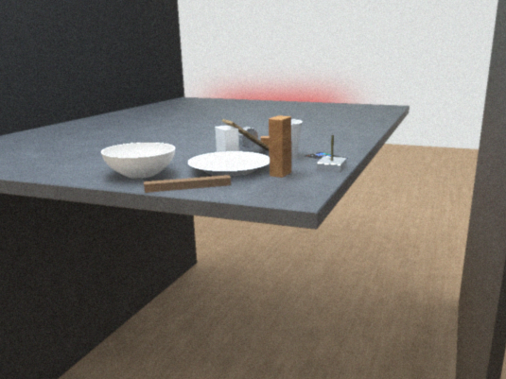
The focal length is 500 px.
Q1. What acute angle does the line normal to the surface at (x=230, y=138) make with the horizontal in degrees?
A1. 0 deg.

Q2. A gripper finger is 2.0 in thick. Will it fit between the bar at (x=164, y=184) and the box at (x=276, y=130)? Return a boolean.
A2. True

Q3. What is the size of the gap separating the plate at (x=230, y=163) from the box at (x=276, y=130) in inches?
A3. 0.5 in.

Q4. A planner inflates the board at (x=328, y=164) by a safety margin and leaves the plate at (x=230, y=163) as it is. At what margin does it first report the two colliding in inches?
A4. 3.6 in.

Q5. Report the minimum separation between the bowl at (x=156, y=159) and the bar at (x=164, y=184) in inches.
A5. 2.0 in.

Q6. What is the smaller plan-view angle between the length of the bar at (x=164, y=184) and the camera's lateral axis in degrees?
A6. 13 deg.

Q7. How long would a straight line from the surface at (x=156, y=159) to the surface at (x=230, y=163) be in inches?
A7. 6.8 in.

